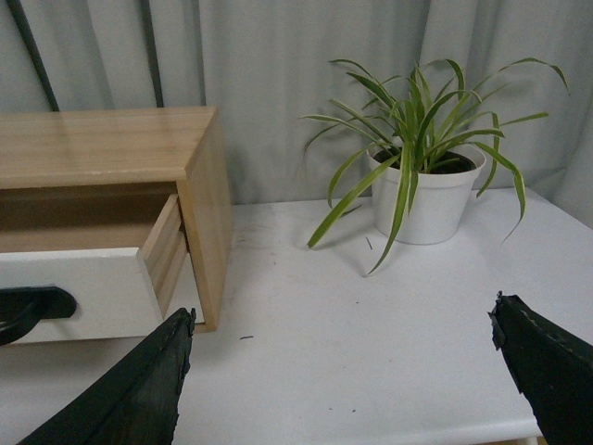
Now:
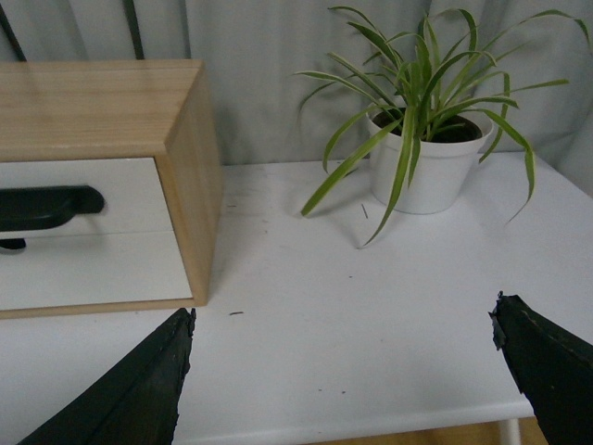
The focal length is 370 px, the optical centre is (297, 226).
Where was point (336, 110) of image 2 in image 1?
[339, 151]
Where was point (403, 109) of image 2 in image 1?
[401, 147]
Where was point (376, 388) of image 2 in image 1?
[386, 407]
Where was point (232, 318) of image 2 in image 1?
[242, 342]
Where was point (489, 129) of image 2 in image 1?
[482, 162]
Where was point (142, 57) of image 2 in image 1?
[162, 105]
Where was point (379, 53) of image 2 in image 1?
[376, 99]
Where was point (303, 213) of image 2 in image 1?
[309, 245]
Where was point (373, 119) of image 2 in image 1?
[374, 156]
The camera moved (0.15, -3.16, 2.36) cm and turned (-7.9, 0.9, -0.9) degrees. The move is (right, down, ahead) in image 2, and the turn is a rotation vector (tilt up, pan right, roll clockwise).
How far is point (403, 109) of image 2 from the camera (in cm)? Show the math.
Match in image 1: (401, 147)
Lens distortion: small
Corrected for the turn = (401, 147) rotated by (7.9, -0.9, 0.9) degrees = (400, 94)
Parallax in y = 94 − 109 = -15 px
Pixels from centre = 94 − 226 = -132 px
Depth = (focal length × move down − pixels from centre × move ahead) / parallax = (370 × (-3.16) − (-132) × 2.36) / (-15) = (-1169.2 − (-311.52)) / (-15) = -857.68 / (-15) = 57.2 cm
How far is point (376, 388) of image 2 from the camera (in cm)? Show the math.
Match in image 1: (386, 407)
Lens distortion: small
Corrected for the turn = (386, 407) rotated by (7.9, -0.9, 0.9) degrees = (373, 348)
Parallax in y = 348 − 388 = -40 px
Pixels from centre = 348 − 226 = 122 px
Depth = (focal length × move down − pixels from centre × move ahead) / parallax = (370 × (-3.16) − 122 × 2.36) / (-40) = (-1169.2 − 287.92) / (-40) = -1457.12 / (-40) = 36.4 cm
